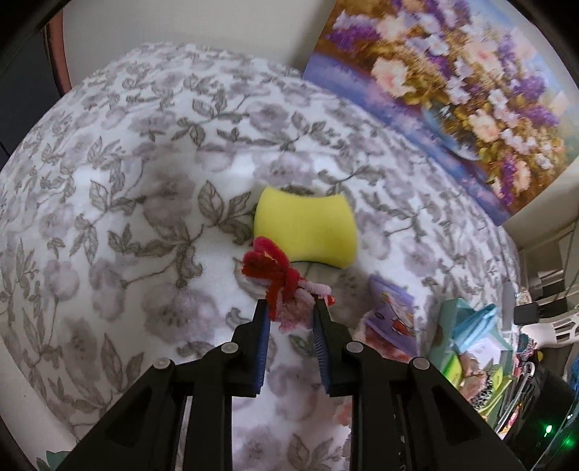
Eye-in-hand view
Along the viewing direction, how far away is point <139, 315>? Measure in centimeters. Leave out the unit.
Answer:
16.2
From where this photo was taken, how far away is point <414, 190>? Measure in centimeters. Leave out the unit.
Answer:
28.7
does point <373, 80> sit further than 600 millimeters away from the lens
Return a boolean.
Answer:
False
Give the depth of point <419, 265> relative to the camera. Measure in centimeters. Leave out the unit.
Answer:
25.9
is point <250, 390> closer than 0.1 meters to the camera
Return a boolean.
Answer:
True
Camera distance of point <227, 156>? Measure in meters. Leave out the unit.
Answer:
0.223
